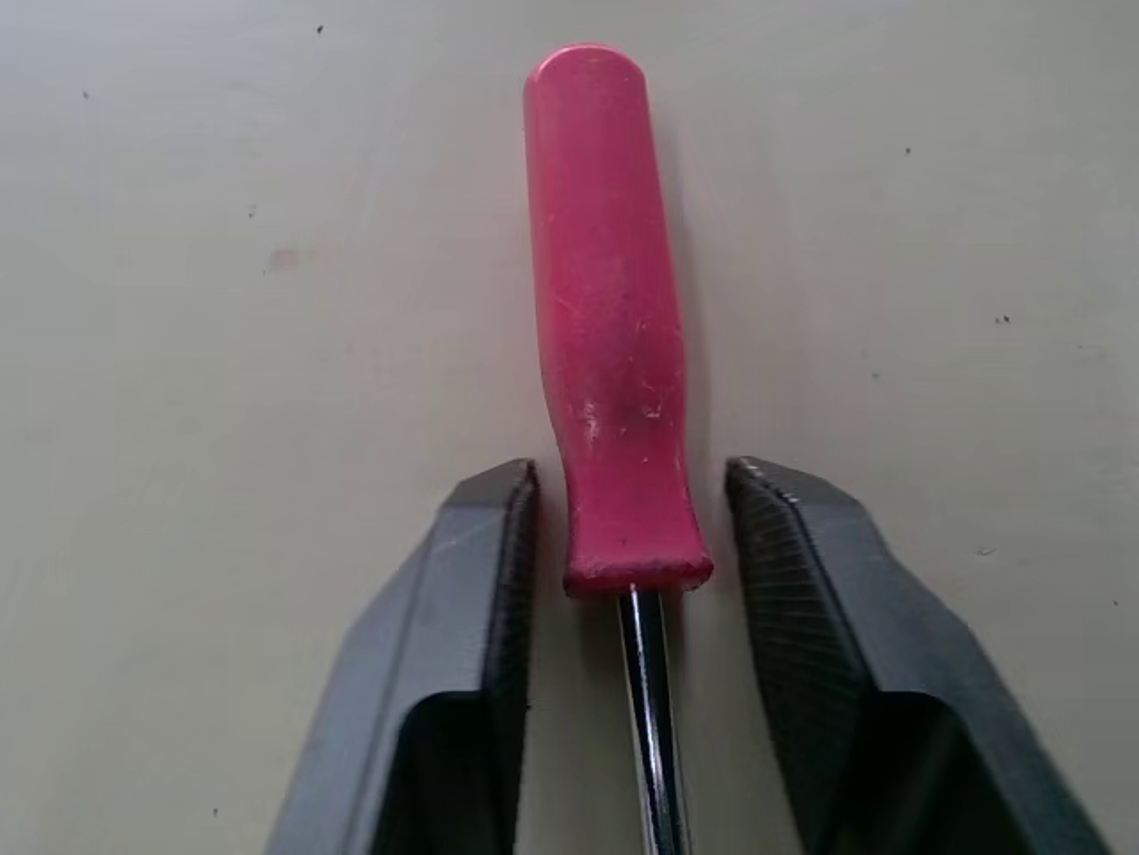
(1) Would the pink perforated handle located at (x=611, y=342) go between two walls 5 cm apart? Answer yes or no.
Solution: yes
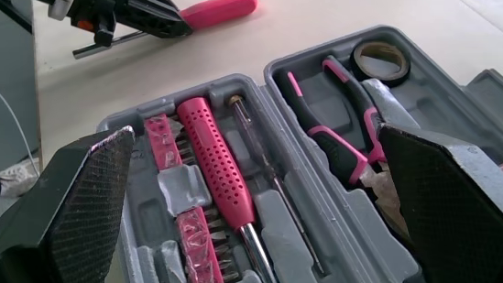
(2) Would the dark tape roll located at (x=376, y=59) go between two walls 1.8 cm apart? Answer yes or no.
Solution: no
